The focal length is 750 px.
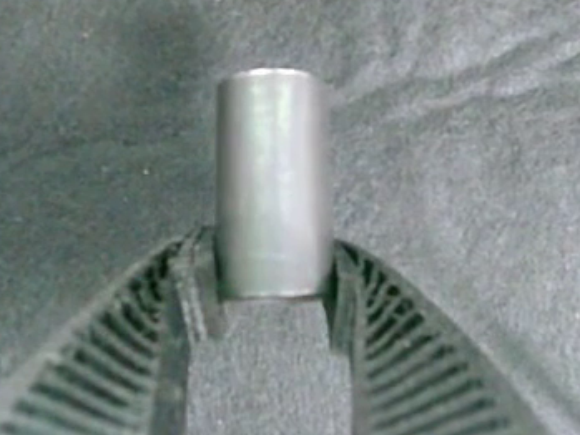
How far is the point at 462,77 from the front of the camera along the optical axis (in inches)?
6.25

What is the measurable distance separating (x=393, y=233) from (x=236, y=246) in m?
0.048

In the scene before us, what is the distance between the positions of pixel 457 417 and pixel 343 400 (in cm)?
7.8

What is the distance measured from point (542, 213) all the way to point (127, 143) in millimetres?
91

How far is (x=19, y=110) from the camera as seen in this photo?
0.161 metres

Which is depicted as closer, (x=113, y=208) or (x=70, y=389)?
(x=70, y=389)

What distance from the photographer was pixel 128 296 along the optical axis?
112 millimetres

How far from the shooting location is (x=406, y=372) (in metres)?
0.098

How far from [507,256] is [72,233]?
0.308 ft

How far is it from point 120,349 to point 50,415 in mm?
13

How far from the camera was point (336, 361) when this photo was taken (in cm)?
16.5

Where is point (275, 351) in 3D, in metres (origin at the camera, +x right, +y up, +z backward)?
(-0.003, -0.029, -0.165)

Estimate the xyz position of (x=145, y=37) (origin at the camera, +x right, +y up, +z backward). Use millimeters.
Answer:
(-31, 39, -159)

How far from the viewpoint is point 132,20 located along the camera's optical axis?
15.9 cm

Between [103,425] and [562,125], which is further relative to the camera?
[562,125]

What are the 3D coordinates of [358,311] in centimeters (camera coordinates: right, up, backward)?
(1.0, -1.4, -11.2)

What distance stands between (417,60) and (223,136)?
5.3cm

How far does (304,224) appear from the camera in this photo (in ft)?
0.412

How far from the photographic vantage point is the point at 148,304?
11.1 centimetres

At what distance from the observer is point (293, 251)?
0.408 feet
